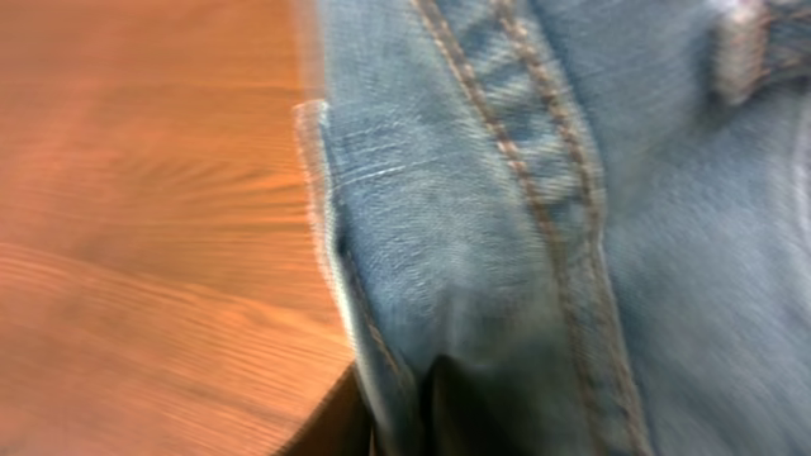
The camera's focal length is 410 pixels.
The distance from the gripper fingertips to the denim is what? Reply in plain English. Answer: The denim is 280 millimetres away.
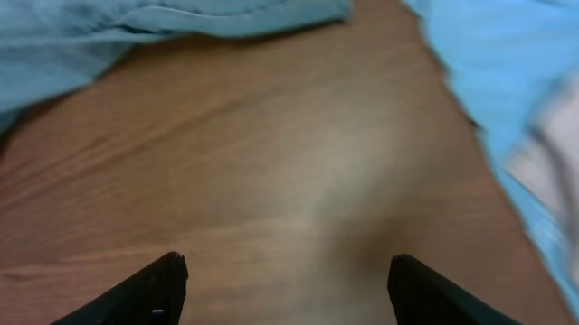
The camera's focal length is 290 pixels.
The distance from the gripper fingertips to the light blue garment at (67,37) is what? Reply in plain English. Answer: The light blue garment at (67,37) is 346 millimetres away.
